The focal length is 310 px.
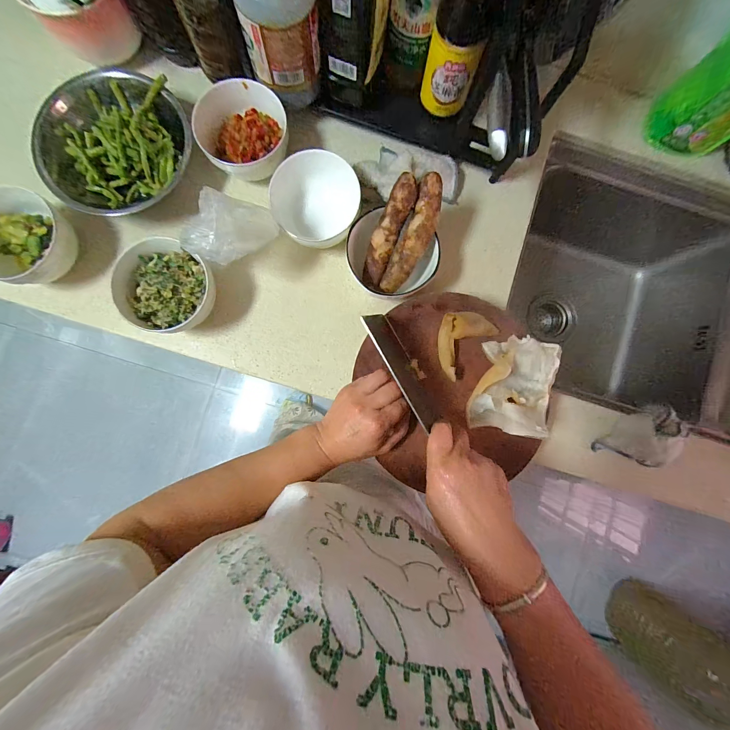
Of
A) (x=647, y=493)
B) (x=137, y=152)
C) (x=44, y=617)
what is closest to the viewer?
(x=44, y=617)

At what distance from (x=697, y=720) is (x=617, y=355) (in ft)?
3.638

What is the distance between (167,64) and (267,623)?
662 mm

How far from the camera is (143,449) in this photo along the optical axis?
1.578 meters

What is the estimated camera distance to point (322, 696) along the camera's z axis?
0.481 ft

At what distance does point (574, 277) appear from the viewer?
26.90 inches

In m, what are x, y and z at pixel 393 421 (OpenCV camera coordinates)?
(0.031, 0.060, 0.337)

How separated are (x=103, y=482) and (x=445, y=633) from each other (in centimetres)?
192.8

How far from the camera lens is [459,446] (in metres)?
0.308

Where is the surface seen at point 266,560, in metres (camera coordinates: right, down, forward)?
(-0.061, 0.122, 0.196)

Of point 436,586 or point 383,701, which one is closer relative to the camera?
point 383,701

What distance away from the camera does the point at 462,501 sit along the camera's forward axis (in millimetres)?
277

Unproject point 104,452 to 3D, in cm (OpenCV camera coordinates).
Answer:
(-123.6, 41.7, 148.6)

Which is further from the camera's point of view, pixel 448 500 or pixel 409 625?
pixel 448 500

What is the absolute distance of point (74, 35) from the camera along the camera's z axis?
0.398m

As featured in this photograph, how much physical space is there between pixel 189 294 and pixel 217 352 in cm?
8.1

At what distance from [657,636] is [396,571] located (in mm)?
1390

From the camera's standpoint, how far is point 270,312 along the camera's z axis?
431 mm

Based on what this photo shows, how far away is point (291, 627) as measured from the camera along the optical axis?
6.65 inches

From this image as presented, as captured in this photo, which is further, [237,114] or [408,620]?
[237,114]

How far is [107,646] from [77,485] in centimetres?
178.0

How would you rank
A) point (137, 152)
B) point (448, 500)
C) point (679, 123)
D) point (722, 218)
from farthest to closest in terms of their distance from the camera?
1. point (722, 218)
2. point (679, 123)
3. point (137, 152)
4. point (448, 500)

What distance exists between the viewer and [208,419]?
1.307 m
